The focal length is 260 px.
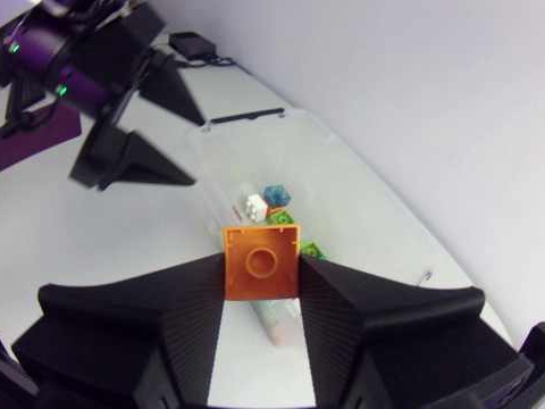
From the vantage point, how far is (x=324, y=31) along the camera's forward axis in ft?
1.726

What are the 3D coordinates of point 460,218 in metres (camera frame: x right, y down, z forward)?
(0.404, 0.036, 0.449)

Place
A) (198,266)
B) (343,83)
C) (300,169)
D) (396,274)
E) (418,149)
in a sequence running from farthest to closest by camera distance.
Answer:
(343,83), (418,149), (300,169), (396,274), (198,266)

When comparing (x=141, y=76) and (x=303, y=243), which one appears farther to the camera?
(x=303, y=243)

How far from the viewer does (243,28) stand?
0.738m

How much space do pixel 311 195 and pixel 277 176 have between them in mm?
73

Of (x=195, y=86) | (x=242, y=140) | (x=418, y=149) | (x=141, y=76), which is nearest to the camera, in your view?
(x=141, y=76)

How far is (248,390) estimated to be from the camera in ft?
0.873

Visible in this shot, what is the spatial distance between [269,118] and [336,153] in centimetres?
10.0

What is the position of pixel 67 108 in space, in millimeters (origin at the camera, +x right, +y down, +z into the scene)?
(-565, -257, 509)

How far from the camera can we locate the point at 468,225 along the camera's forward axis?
1.434 feet

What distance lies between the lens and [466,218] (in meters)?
0.437

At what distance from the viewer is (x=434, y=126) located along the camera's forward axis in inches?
16.91

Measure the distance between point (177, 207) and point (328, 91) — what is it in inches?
18.28

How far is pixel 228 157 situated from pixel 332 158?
0.452 ft

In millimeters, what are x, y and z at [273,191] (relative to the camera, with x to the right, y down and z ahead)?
(1, -21, 423)

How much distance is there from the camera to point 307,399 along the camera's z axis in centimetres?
26.9

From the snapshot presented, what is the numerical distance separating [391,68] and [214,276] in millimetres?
546

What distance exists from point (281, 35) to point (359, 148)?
400mm

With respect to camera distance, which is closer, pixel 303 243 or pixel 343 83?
pixel 303 243

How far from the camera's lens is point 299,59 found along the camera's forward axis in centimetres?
63.0

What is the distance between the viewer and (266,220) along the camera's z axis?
0.431 metres

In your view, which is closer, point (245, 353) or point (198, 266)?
point (198, 266)
